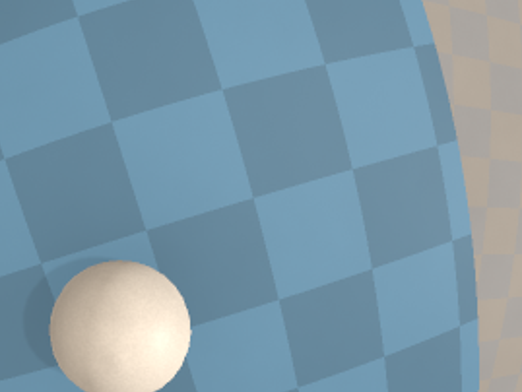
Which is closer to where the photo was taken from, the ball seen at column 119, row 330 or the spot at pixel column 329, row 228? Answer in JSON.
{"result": "ball seen at column 119, row 330"}
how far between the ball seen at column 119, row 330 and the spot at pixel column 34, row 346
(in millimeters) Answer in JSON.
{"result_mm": 58}
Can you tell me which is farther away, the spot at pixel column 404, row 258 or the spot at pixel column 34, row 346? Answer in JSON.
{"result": "spot at pixel column 404, row 258"}
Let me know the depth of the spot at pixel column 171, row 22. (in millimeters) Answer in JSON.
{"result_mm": 154}
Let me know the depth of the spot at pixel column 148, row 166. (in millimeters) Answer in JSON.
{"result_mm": 157}
